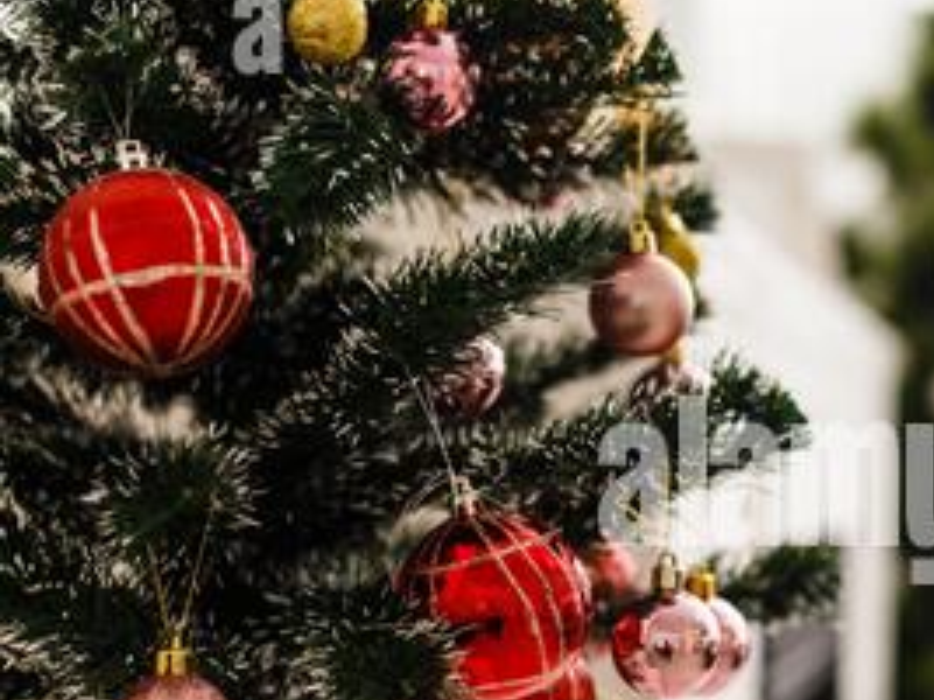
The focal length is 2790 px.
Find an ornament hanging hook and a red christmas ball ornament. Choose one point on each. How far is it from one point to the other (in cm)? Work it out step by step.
Ornament hanging hook: at (641, 180), depth ~ 87.5 cm
Red christmas ball ornament: at (145, 271), depth ~ 73.6 cm
Offset across the image ~ 13.0 cm
Depth offset = 87.5 - 73.6 = 13.9 cm
Straight-line distance = sqrt(offset across the image**2 + depth offset**2) = sqrt(13.0**2 + 13.9**2) = 19.0 cm
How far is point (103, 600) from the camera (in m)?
0.749
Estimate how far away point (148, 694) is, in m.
0.743
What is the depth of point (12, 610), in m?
0.736
